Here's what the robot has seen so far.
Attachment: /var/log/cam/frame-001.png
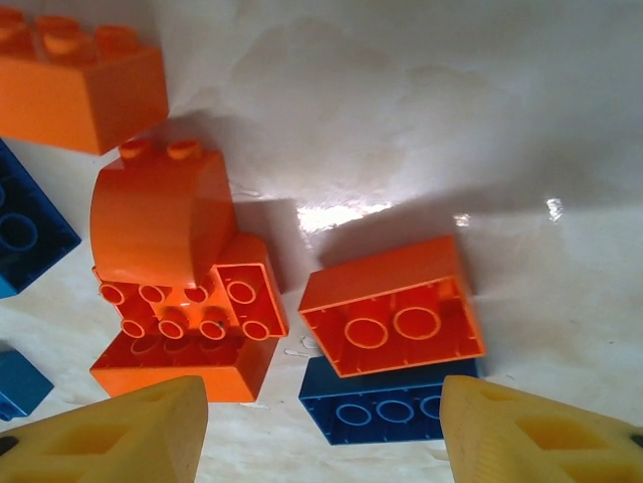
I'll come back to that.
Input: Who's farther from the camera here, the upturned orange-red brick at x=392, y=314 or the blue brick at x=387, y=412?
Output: blue brick
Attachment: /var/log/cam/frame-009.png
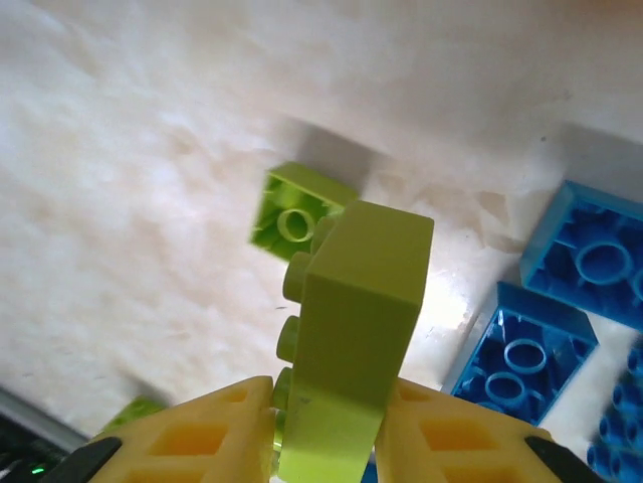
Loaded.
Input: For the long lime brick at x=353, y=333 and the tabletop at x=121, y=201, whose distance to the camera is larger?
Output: tabletop
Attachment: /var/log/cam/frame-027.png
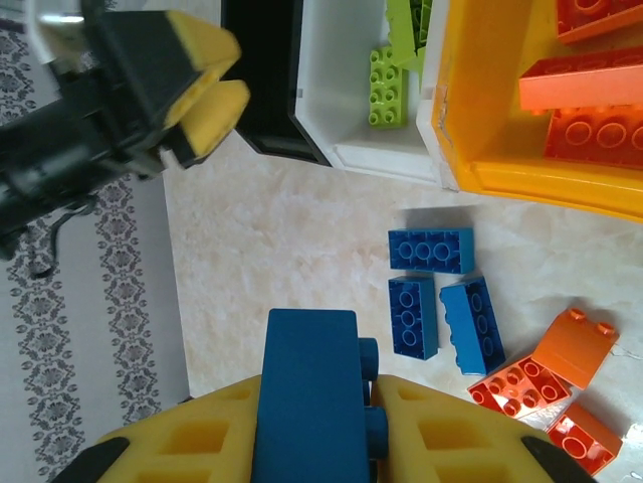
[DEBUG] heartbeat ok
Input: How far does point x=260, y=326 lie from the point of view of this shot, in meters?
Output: 0.529
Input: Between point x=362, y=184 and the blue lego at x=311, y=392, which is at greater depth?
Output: point x=362, y=184
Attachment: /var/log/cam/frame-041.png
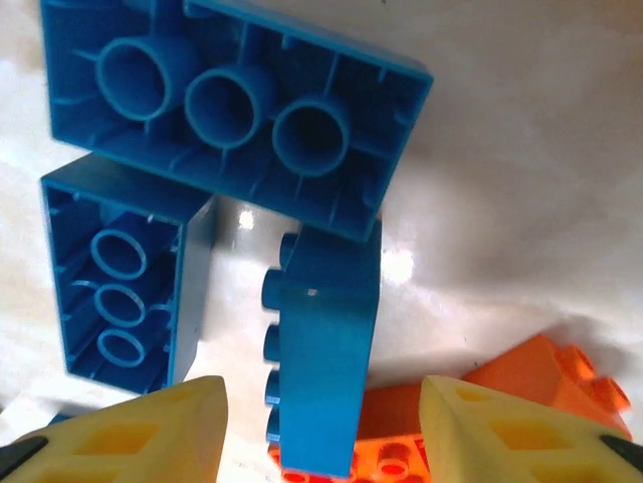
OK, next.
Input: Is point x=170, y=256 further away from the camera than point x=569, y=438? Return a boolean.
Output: true
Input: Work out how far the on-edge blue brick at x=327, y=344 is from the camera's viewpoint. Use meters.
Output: 0.081
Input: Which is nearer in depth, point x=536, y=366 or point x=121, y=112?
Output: point x=121, y=112
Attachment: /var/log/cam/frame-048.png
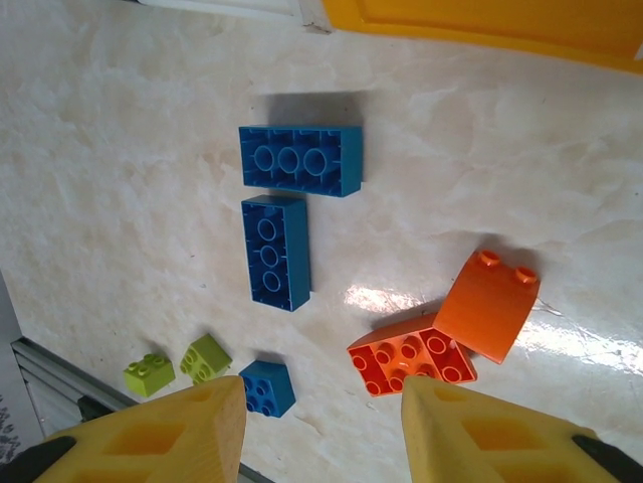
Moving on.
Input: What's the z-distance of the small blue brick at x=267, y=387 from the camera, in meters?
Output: 0.273
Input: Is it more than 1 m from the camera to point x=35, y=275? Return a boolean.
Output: false
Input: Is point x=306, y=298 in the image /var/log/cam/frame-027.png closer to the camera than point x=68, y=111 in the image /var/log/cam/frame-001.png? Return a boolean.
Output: false
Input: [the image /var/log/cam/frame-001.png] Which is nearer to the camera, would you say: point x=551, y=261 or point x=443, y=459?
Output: point x=551, y=261
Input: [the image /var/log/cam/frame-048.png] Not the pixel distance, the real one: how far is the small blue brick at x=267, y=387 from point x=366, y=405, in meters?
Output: 0.070
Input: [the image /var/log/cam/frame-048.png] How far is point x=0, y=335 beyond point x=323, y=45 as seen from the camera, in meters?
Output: 0.433
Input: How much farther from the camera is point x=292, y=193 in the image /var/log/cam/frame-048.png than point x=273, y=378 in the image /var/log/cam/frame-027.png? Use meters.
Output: 0.153
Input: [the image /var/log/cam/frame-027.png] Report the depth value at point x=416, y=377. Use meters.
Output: 0.350
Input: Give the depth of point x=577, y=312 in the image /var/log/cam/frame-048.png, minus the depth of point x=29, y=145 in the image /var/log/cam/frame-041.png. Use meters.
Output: 0.067
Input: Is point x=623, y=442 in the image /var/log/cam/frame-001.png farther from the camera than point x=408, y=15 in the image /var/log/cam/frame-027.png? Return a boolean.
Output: false
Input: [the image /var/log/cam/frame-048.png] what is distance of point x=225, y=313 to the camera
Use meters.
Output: 0.304
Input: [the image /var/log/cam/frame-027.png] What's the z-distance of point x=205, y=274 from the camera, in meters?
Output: 0.633
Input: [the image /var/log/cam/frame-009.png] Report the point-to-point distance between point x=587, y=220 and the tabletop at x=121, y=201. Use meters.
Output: 0.203
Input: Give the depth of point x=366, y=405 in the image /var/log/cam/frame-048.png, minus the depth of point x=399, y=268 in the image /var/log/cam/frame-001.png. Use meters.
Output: 0.141
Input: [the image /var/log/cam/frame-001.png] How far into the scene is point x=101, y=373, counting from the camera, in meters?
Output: 0.146
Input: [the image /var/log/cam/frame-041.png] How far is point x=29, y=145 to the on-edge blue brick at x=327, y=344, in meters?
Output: 0.094
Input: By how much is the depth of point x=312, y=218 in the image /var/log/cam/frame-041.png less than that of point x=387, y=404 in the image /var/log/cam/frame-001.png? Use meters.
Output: 0.067
